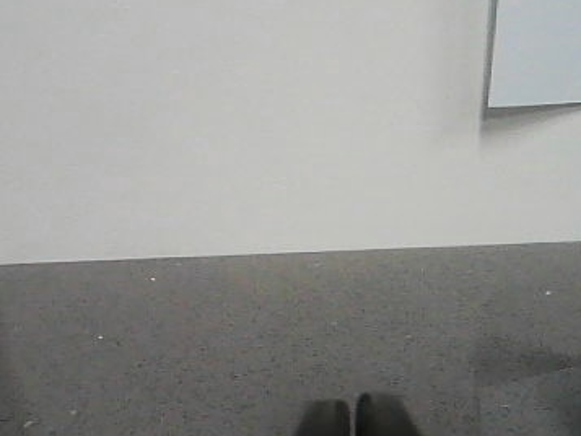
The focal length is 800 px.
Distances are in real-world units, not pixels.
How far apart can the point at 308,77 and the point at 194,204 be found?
0.136m

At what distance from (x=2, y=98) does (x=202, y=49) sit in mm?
153

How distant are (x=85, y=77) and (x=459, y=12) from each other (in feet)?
0.940

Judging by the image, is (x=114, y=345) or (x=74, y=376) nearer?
(x=74, y=376)

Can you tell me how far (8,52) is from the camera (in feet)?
2.024

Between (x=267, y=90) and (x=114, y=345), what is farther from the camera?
(x=267, y=90)

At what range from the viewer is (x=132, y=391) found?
0.419m

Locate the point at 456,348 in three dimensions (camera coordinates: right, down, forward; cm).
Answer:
(9.6, 7.6, 45.8)

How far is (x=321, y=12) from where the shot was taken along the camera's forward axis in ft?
2.017

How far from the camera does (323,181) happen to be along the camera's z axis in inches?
25.52

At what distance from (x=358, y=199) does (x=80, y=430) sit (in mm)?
330

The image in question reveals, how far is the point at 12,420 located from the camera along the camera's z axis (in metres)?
0.397

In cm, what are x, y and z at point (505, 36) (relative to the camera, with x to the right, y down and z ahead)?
(16.3, -13.8, 60.8)

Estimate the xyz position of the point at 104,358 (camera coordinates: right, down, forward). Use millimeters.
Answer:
(-104, 79, 461)

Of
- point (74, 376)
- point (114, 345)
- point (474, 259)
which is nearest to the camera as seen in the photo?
point (74, 376)

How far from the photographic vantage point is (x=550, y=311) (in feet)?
1.675

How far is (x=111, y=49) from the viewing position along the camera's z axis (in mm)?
620

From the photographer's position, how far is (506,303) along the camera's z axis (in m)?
0.525

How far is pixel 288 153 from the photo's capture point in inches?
25.32

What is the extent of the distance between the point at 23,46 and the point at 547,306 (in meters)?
0.419

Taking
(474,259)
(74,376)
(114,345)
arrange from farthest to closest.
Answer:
(474,259) → (114,345) → (74,376)

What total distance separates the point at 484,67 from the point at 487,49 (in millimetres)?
14

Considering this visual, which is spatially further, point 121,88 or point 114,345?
point 121,88
